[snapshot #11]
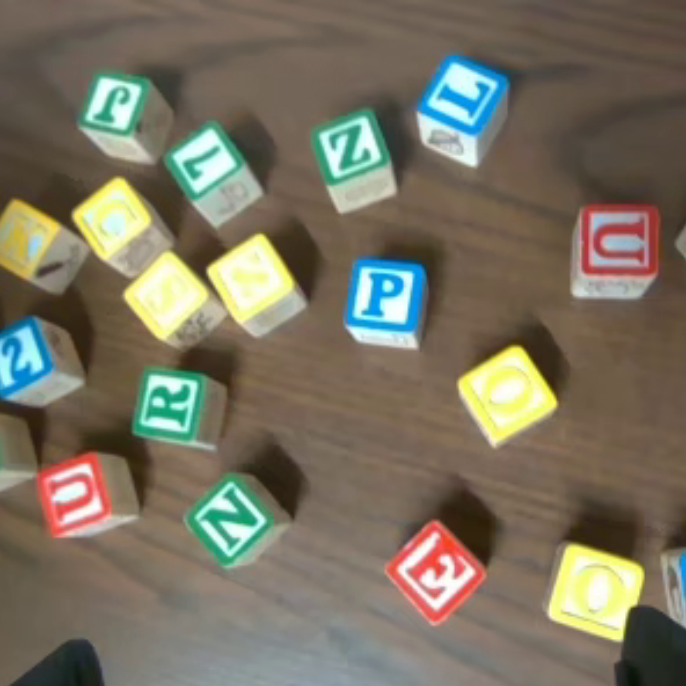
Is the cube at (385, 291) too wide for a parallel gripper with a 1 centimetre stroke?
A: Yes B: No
A: Yes
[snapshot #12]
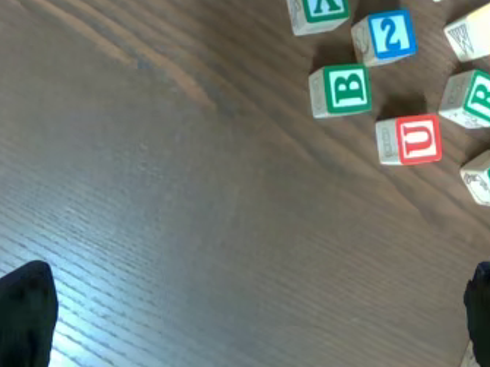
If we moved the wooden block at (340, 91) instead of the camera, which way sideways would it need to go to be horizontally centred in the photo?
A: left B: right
A: left
